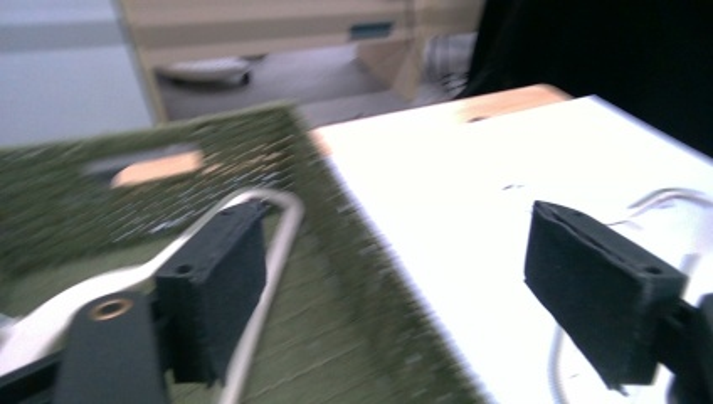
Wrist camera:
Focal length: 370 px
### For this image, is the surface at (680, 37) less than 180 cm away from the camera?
yes

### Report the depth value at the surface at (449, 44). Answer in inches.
77.0 in

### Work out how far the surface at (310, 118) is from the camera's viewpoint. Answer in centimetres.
166.4 cm

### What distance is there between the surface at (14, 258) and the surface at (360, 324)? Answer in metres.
0.296 m

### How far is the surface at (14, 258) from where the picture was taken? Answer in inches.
12.0 in

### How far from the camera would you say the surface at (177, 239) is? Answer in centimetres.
35.3 cm

